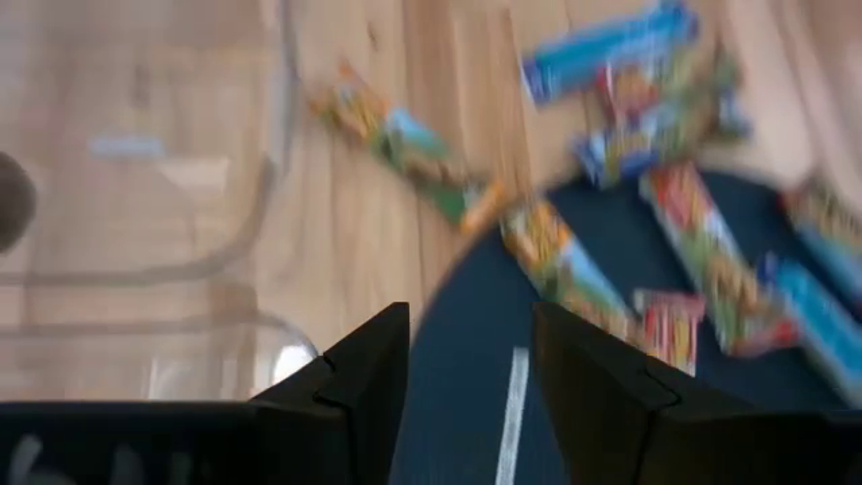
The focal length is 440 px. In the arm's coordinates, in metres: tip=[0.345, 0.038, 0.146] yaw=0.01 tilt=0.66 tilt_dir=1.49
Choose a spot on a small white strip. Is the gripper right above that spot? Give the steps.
Small white strip: at (516, 396)
Spot straight below the gripper: (435, 359)
Gap right in the image ≈ 0.047 m
Gap up in the image ≈ -0.021 m
Image right, in the arm's axes = (cos(yaw), sin(yaw)) = (cos(0.01), sin(0.01)) = (1.000, 0.010)
Image up, in the arm's axes = (-sin(yaw), cos(yaw)) = (-0.010, 1.000)
Move = gap right · image right + gap up · image up = 0.047 · (1.000, 0.010) + (-0.021) · (-0.010, 1.000) = (0.047, -0.021) m
Target = tip + move = (0.345, 0.038) + (0.047, -0.021) = (0.392, 0.017) m
Length of the move = √(0.047² + (-0.021)²) = 0.051 m
Lined up (within 0.02 m)? 0.051 ≥ 0.02, so no
